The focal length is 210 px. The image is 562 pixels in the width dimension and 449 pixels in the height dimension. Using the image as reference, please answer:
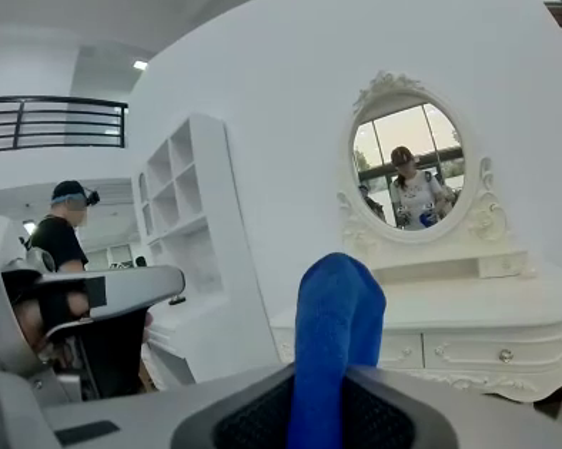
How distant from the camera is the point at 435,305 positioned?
44.6cm

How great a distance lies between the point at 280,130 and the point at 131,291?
1.13 metres

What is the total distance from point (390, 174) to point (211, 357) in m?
1.20

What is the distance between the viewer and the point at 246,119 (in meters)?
1.27

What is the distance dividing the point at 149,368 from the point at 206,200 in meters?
1.31

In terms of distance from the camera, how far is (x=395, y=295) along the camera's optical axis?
599mm

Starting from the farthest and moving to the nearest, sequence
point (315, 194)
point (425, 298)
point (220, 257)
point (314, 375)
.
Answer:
point (220, 257) → point (315, 194) → point (425, 298) → point (314, 375)

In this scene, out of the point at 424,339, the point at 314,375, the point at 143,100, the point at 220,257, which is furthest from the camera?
the point at 143,100

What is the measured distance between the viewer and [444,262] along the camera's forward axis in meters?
0.58

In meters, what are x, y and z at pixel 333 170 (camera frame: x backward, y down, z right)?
(-0.944, -0.248, 0.228)

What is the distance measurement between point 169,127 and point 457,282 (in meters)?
2.33

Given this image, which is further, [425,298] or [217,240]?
[217,240]

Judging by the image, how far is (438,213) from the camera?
2.286ft

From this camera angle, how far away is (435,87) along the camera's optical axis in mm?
640

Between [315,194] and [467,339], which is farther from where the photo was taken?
[315,194]

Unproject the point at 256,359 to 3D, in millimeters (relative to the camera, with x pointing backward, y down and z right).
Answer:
(-1150, 806, -174)

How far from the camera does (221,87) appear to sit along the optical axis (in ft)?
4.60

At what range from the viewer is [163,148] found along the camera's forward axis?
144.6 cm

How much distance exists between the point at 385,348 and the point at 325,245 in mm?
581

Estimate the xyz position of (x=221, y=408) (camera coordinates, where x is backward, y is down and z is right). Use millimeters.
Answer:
(-58, 61, -23)

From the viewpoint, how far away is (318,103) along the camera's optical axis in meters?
0.96

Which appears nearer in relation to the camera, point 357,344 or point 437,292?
point 357,344

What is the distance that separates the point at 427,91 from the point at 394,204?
0.47 m
